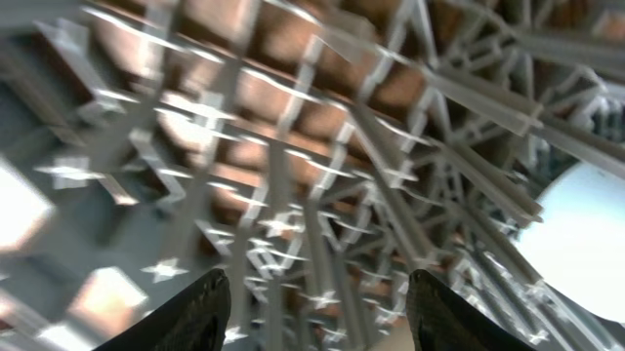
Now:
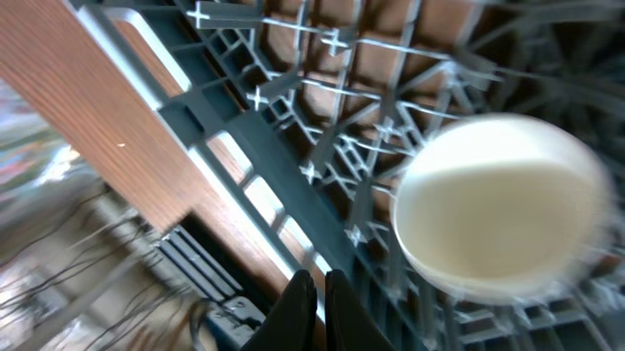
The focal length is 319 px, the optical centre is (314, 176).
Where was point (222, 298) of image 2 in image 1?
out of view
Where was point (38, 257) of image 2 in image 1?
out of view
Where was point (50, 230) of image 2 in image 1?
out of view
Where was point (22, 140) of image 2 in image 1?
out of view
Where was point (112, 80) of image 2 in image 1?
out of view
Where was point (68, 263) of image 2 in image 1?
out of view
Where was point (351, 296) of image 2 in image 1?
on the gripper
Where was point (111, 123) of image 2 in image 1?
out of view
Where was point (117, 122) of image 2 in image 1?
out of view
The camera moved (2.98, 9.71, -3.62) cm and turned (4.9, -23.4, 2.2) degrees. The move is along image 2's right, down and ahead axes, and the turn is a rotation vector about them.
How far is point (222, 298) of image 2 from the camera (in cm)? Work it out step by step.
In image 1: out of view, so can't triangulate
Depth ≈ 37.4 cm
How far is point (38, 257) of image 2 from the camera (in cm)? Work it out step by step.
In image 1: out of view, so can't triangulate
Depth ≈ 130.5 cm
